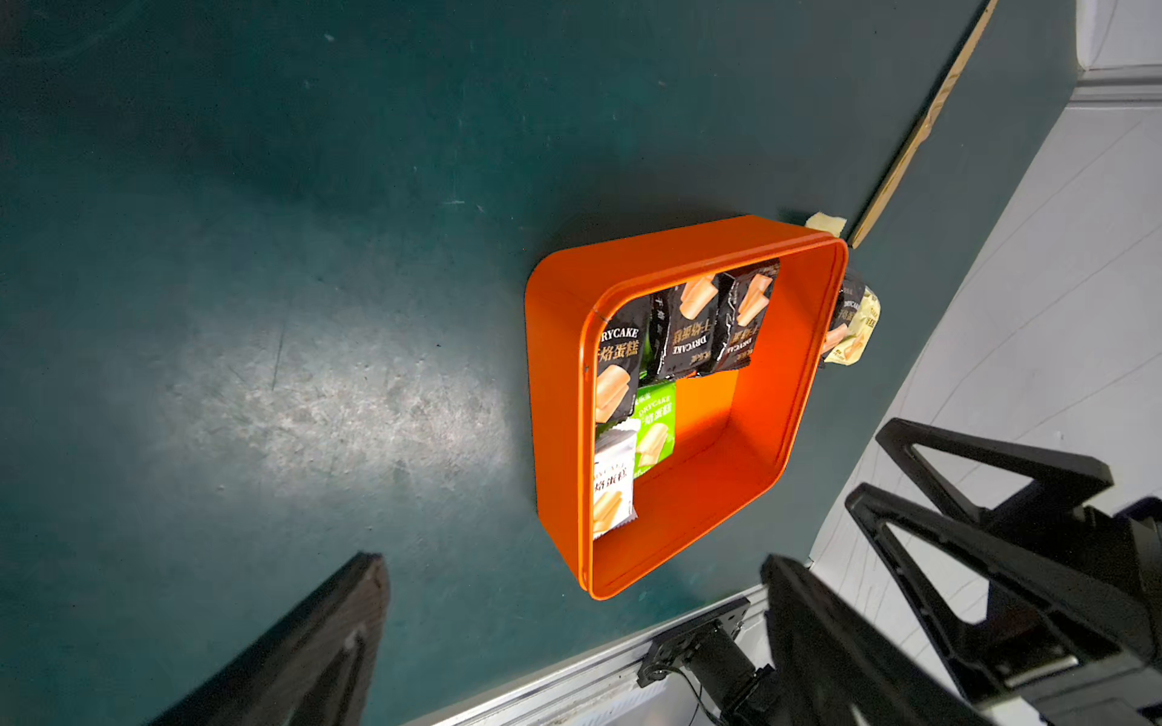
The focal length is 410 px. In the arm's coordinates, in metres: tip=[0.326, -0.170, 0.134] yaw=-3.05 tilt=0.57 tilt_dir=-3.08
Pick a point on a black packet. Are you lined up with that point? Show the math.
Black packet: pixel (736, 336)
Spot straight below the gripper: (433, 361)
Gap right in the image ≈ 0.170 m
Gap up in the image ≈ -0.018 m, ignoring height (the point only appears above the landing spot because of the viewpoint)
Image right, in the arm's axes = (cos(yaw), sin(yaw)) = (cos(-3.05), sin(-3.05)) = (-0.996, -0.091)
Image up, in the arm's axes = (-sin(yaw), cos(yaw)) = (0.091, -0.996)
Move = gap right * image right + gap up * image up = 0.170 * (-0.996, -0.091) + (-0.018) * (0.091, -0.996) = (-0.171, 0.002) m
Goal = tip + move = (0.326, -0.170) + (-0.171, 0.002) = (0.155, -0.168) m
Distance to move = sqrt((-0.171)^2 + 0.002^2) = 0.171 m
Lined up (within 0.02 m)? 0.171 >= 0.02, so no
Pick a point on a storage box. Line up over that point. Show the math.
Storage box: pixel (740, 409)
Spot straight below the gripper: (433, 361)
Gap right in the image ≈ 0.223 m
Gap up in the image ≈ -0.100 m
Image right, in the arm's axes = (cos(yaw), sin(yaw)) = (cos(-3.05), sin(-3.05)) = (-0.996, -0.091)
Image up, in the arm's axes = (-sin(yaw), cos(yaw)) = (0.091, -0.996)
Move = gap right * image right + gap up * image up = 0.223 * (-0.996, -0.091) + (-0.100) * (0.091, -0.996) = (-0.231, 0.079) m
Goal = tip + move = (0.326, -0.170) + (-0.231, 0.079) = (0.095, -0.091) m
Distance to move = sqrt((-0.231)^2 + 0.079^2) = 0.244 m
Lined up before moving (within 0.02 m)? 0.244 >= 0.02, so no
